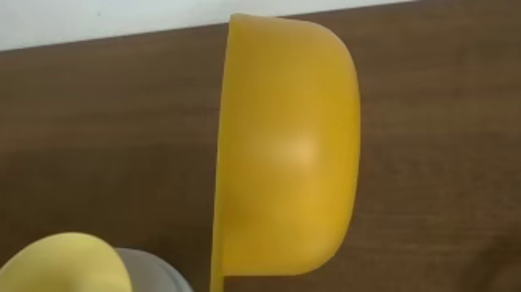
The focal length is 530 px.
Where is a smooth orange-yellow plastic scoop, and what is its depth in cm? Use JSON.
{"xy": [289, 103], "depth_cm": 10.0}
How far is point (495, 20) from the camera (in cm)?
44.8
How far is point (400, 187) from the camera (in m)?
0.391
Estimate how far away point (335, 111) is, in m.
0.102
